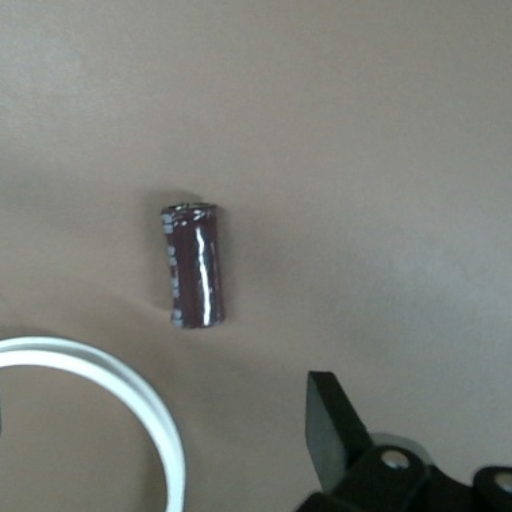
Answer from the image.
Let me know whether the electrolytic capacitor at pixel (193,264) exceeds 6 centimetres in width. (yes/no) no
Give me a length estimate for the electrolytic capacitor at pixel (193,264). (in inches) About 2.5 inches.
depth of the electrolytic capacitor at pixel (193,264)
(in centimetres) I'd estimate 26.4 centimetres.
